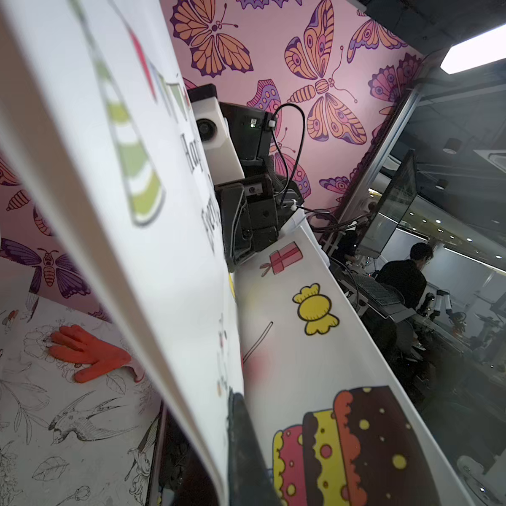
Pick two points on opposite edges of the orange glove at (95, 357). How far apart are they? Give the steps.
Real size ≈ 9.8 cm
Opposite edges: (83, 382), (104, 342)
Size in pixels = √((104 - 83)² + (382 - 342)²) = 45 px
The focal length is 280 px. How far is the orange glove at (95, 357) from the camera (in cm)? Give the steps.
Depth = focal length · real size / size in pixels = 280 · 9.8 / 45 = 61.0 cm
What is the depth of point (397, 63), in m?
0.671
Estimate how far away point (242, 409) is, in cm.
8.3
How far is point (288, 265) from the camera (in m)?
0.230
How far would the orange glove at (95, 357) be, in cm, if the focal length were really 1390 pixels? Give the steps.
Depth = focal length · real size / size in pixels = 1390 · 9.8 / 45 = 302.7 cm
